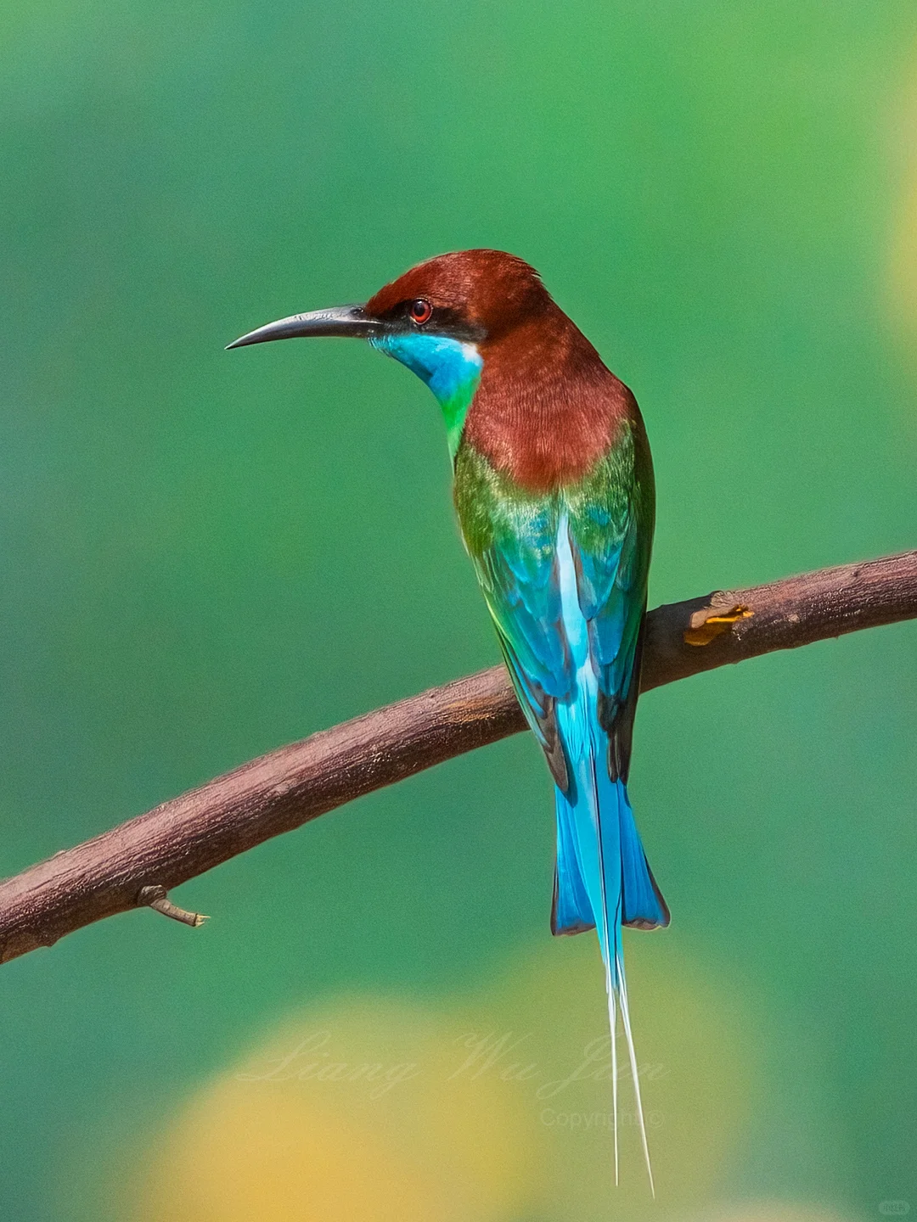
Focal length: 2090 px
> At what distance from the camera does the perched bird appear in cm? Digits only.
50.3
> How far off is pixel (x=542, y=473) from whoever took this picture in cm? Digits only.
50.6
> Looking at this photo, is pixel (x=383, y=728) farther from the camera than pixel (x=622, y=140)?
no
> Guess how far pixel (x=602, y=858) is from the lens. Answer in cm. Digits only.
49.2
